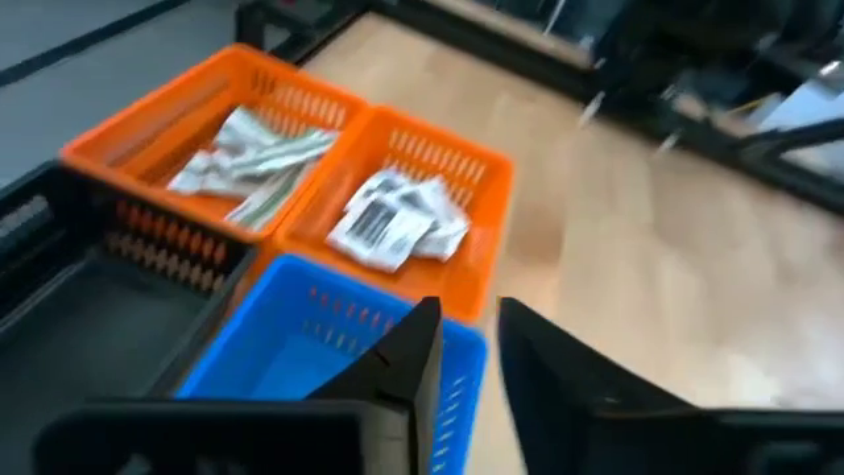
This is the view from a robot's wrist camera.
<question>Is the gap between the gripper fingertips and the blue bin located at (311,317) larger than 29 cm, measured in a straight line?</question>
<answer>no</answer>
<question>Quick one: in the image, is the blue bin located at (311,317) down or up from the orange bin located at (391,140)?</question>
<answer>down</answer>
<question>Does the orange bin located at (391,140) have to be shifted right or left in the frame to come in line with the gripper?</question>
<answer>right</answer>
